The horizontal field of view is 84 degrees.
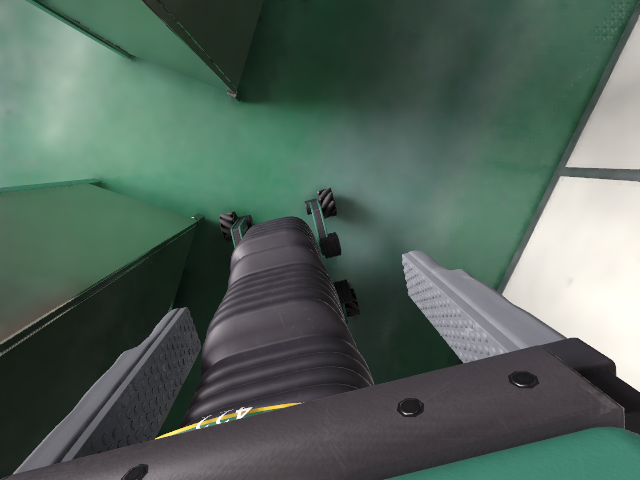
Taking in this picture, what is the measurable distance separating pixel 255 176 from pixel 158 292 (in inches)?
23.61

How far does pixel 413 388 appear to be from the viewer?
2.67 inches

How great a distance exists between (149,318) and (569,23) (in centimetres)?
195.8

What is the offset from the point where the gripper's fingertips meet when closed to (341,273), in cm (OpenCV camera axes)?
(10.8, 12.0, 142.7)

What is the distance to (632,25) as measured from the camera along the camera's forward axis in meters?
1.418

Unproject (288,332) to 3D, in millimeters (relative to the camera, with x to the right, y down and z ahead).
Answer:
(-59, 173, 665)

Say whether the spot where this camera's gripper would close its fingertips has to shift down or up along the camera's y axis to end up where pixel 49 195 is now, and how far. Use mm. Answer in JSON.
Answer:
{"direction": "up", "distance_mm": 167}

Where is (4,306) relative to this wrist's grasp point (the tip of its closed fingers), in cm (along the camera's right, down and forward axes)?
(-47.3, 7.0, 36.1)

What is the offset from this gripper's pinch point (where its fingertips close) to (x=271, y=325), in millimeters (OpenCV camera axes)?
(-81, 129, 486)

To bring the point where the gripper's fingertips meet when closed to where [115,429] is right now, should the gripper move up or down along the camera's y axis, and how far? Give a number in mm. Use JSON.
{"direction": "down", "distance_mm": 24}

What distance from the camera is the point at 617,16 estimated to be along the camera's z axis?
4.712 ft

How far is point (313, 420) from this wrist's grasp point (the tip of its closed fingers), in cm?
11.7

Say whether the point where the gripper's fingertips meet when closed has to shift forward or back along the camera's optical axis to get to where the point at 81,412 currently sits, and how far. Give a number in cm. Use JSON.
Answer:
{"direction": "back", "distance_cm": 7.6}

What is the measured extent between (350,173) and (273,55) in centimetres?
55.3

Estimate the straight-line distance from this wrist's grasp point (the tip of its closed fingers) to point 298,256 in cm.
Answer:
74.1

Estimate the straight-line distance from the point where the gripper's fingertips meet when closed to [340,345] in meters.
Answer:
0.486

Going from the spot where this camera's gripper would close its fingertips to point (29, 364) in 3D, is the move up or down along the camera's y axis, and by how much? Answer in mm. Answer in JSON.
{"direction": "down", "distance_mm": 165}

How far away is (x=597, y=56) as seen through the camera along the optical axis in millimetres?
1466

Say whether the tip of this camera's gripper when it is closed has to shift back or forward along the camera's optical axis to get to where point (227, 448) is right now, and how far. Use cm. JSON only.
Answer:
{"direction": "back", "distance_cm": 11.9}

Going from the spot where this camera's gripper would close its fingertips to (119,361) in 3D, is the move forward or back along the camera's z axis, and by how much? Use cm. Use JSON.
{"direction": "back", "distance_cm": 4.8}
